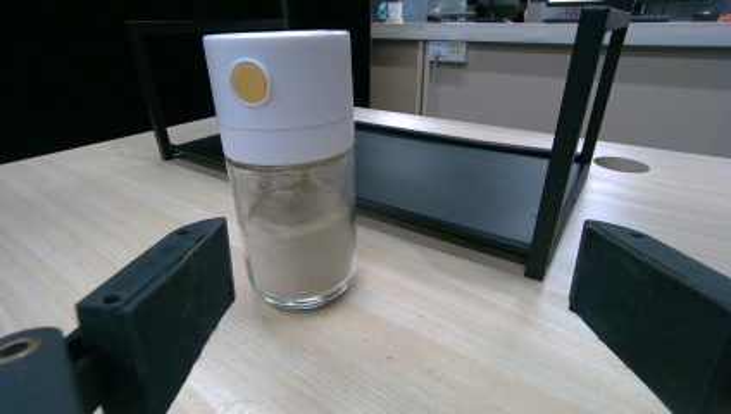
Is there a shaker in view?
Yes
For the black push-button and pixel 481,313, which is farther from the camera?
No black push-button in view, so I can't say.
